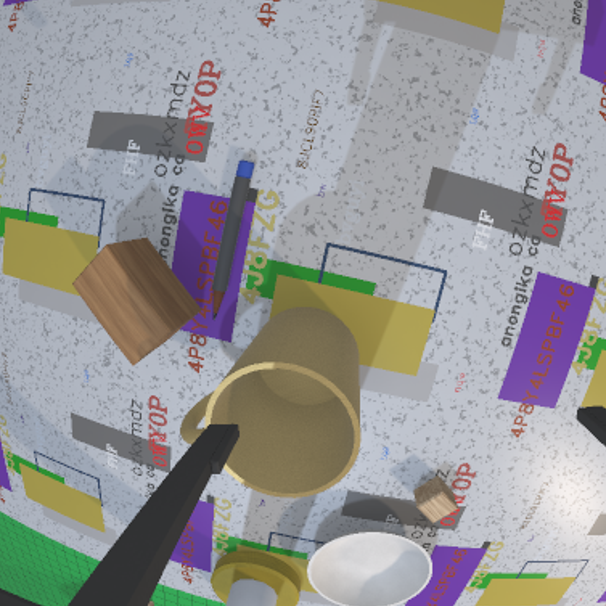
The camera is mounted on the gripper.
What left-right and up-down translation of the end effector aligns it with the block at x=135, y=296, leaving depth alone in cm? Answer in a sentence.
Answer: You'd go 15.1 centimeters to the left and 1.8 centimeters up.
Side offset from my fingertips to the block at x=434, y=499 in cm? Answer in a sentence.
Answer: My estimate is 4.5 centimeters to the right.
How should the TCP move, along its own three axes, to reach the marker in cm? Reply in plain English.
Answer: Should be 10.1 centimeters to the left, 5.4 centimeters up and 16.6 centimeters forward.
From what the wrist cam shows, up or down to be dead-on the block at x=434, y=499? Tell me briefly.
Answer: Down from the camera's view.
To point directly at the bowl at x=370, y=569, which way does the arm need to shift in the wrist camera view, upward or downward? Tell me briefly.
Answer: In the picture, down.
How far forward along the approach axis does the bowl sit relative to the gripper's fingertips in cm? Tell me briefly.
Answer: 18.1 centimeters or so.
